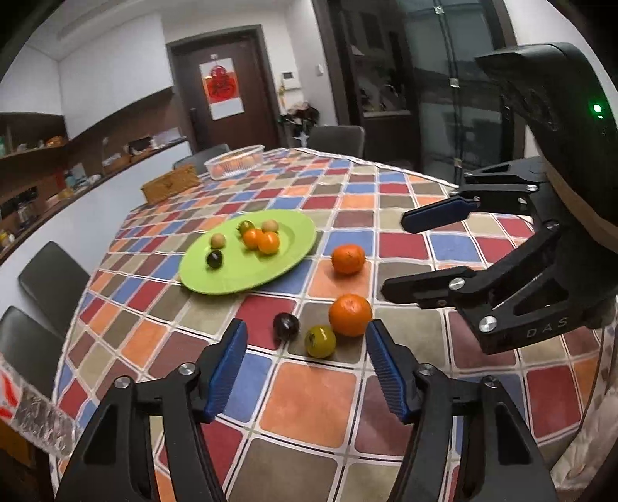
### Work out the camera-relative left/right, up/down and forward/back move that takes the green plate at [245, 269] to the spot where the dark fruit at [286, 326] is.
6.6 cm right; 4.9 cm down; 11.4 cm back

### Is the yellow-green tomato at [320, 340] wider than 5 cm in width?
No

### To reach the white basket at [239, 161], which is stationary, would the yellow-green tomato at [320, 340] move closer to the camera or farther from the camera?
Farther

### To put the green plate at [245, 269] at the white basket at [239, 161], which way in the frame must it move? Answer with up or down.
Up

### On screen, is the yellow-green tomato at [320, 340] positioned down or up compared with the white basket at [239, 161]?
Down

